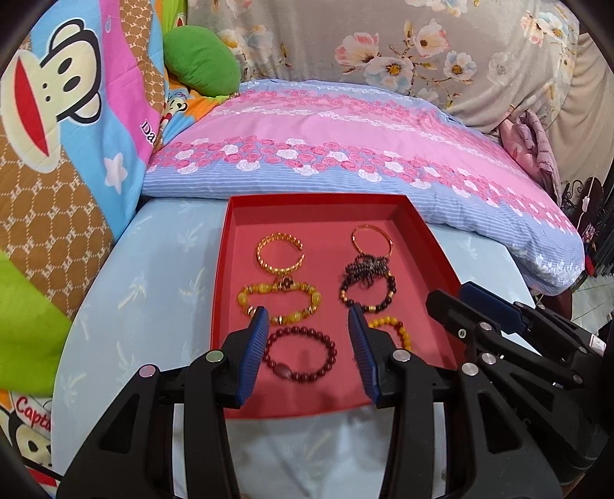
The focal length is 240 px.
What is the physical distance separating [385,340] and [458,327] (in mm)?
49

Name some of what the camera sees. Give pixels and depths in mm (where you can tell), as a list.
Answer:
- green cushion (202,65): 500 mm
- gold cuff (279,253): 283 mm
- red tray (222,268): 217 mm
- yellow stone bracelet (279,303)
- dark red bead bracelet (301,357)
- cartoon monkey blanket (57,114)

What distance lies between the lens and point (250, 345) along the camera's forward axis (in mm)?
87

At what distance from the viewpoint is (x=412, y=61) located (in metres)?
0.69

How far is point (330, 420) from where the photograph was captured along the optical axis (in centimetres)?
16.4

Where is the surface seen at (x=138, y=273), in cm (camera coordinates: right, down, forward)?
(-21.3, 3.1, 24.3)

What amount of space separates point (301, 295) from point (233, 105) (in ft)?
2.04

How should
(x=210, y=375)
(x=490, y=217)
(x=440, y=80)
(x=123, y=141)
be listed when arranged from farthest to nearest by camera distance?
(x=440, y=80) > (x=490, y=217) > (x=123, y=141) > (x=210, y=375)

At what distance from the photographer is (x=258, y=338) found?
0.325 feet

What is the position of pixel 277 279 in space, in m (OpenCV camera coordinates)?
(-0.032, 0.033, 0.253)

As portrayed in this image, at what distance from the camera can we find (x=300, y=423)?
161mm

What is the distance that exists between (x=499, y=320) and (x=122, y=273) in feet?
1.27

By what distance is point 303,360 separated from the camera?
0.655 ft

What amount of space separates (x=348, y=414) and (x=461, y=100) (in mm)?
1250

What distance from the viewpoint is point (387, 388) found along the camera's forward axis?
0.213 ft

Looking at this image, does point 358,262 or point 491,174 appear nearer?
point 358,262

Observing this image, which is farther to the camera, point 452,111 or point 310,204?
point 452,111

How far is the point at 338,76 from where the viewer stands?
2.692ft
